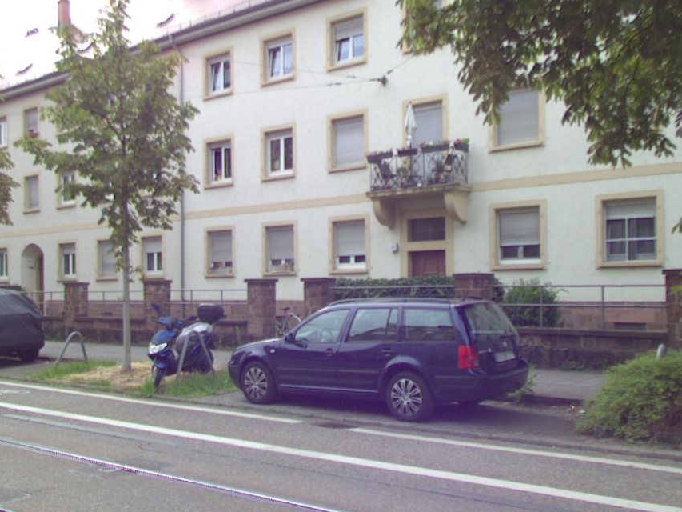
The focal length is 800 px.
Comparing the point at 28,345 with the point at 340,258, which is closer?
the point at 28,345

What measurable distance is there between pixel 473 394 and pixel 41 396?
7206mm

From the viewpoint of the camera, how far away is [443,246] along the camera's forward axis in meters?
21.8

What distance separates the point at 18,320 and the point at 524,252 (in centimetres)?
1235

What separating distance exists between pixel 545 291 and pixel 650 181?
12.6 feet

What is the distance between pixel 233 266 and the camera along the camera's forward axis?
26.6 meters

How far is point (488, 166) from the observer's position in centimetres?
2120

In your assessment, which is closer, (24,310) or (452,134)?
(24,310)

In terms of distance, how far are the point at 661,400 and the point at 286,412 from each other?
479cm

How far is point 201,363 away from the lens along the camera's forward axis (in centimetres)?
1359

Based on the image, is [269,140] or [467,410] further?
[269,140]

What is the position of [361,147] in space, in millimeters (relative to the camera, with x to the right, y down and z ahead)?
(594, -3104, 23795)

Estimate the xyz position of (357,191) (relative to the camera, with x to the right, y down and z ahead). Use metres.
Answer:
(0.47, -1.83, 23.62)

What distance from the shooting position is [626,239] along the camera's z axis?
19.2 metres

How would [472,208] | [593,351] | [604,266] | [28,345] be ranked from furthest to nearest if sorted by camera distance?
1. [472,208]
2. [604,266]
3. [28,345]
4. [593,351]

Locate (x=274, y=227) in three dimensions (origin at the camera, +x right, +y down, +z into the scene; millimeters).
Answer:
(-2164, -884, 25562)

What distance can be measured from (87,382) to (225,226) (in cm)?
1326

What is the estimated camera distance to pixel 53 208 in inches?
1301

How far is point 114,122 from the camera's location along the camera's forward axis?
14368mm

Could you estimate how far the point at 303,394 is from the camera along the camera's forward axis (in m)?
10.7

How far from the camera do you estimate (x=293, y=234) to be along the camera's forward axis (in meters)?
25.1

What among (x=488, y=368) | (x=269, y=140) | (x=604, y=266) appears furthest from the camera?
(x=269, y=140)

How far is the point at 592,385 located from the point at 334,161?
13.6m
